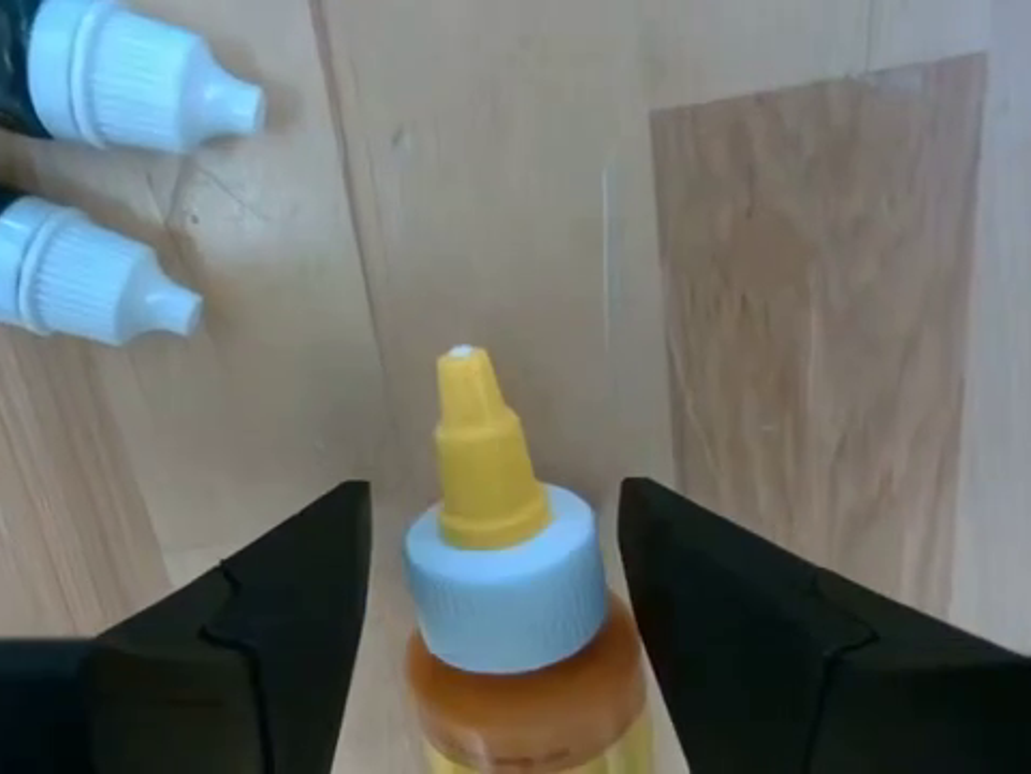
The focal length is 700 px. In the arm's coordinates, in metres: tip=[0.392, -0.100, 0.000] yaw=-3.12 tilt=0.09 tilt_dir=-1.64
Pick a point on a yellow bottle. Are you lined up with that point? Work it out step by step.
Yellow bottle: pixel (495, 624)
Going straight down, the gripper lands at: (500, 514)
Offset right in the picture ≈ -0.002 m
Offset up in the picture ≈ -0.005 m
Picture right, in the arm's axes = (cos(yaw), sin(yaw)) = (cos(-3.12), sin(-3.12)) = (-1.000, -0.022)
Picture up, in the arm's axes = (-sin(yaw), cos(yaw)) = (0.022, -1.000)
Move = offset right × picture right + offset up × picture up = -0.002 × (-1.000, -0.022) + (-0.005) × (0.022, -1.000) = (0.002, 0.005) m
New position = tip + move = (0.392, -0.100) + (0.002, 0.005) = (0.394, -0.095) m
Distance to move = √(0.002² + 0.005²) = 0.005 m
Lined up (within 0.02 m)? 0.005 < 0.02, so yes
